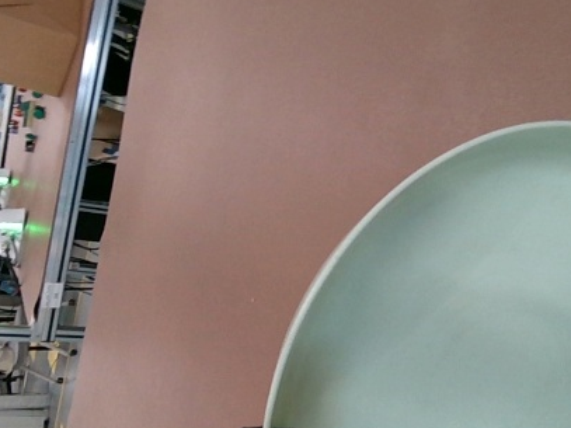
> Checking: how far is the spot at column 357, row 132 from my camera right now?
Somewhere near 41.0 centimetres.
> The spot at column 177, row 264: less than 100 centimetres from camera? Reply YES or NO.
YES
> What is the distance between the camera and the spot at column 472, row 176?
It's about 15.1 centimetres away.
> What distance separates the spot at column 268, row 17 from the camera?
Around 56.6 centimetres.
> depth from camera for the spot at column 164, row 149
Close to 79.1 centimetres.
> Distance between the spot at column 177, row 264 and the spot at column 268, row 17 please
Around 31.3 centimetres.
